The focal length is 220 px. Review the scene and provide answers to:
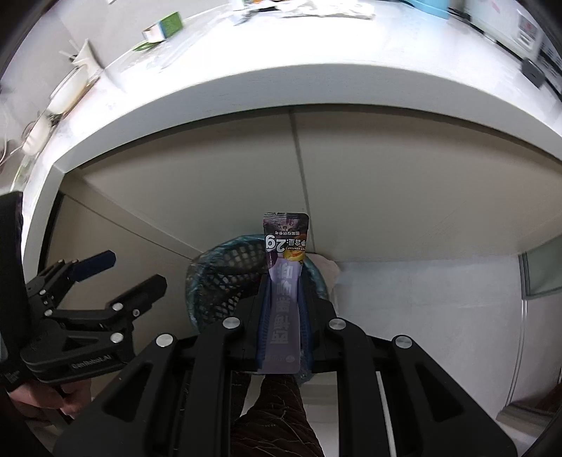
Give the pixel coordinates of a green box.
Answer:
(164, 26)

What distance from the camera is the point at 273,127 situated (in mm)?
201

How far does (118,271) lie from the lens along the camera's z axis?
39.2 centimetres

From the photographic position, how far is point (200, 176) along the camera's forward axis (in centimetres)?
29.3

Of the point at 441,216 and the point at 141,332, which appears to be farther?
the point at 141,332

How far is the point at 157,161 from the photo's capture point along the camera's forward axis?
254 millimetres

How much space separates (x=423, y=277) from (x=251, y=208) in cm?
80.0

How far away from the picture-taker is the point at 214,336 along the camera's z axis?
0.067m

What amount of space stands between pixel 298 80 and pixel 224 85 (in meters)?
0.055

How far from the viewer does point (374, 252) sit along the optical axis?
2.018 feet

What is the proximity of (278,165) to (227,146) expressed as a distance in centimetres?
6.7

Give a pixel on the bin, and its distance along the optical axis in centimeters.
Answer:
[224, 277], 44.8 centimeters

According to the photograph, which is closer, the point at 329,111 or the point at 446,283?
the point at 329,111

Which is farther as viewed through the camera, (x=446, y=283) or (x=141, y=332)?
(x=446, y=283)

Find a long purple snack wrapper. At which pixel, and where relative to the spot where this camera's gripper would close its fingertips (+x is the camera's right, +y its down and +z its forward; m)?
(285,242), offset (-0.001, -0.029, -0.004)

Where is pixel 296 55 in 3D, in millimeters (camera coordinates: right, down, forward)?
(8, -126, 120)

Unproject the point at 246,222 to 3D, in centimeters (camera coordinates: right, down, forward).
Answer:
(-8.3, -1.4, 45.6)

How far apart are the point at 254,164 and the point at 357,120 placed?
137 mm

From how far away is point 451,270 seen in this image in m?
0.761

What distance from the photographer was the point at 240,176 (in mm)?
290
